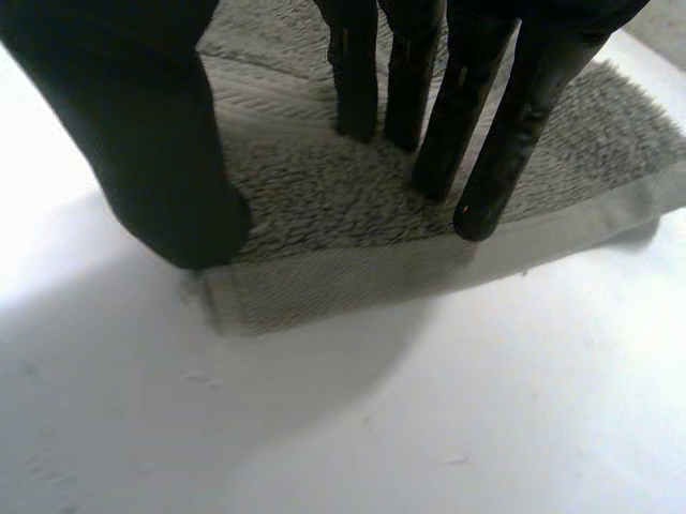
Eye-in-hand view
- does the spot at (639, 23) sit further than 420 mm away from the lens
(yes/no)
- Yes
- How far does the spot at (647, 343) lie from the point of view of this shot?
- ~151 mm
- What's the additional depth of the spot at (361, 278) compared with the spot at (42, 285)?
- ~29 mm
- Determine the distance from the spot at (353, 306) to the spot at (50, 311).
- ~73 mm
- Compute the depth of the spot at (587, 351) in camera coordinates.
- ~137 mm
